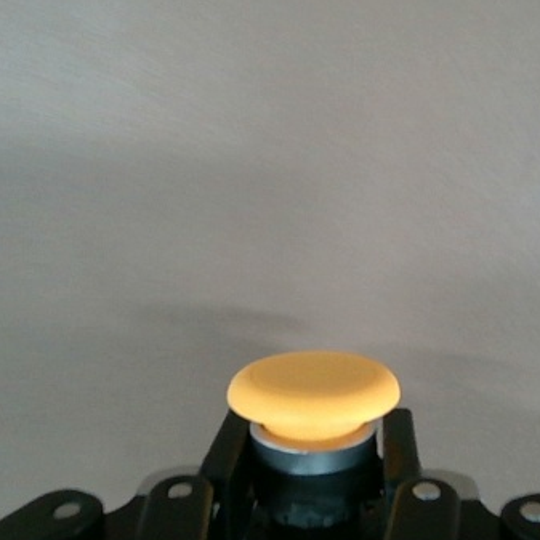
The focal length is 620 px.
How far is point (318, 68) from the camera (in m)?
0.198
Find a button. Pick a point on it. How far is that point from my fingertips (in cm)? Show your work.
Where the fingertips would meet: pixel (318, 465), depth ≈ 16.4 cm
Button: pixel (311, 399), depth ≈ 13.3 cm
Ahead = object depth - fingertip depth = 13.3 - 16.4 = -3.1 cm
Right of the fingertips ≈ 0.0 cm
Down from the fingertips ≈ -2.6 cm
Distance = √(ahead² + right² + down²) = √((-3.1)² + 0.0² + (-2.6)²) = 4.0 cm
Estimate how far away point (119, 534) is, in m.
0.113
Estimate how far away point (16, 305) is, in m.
0.207
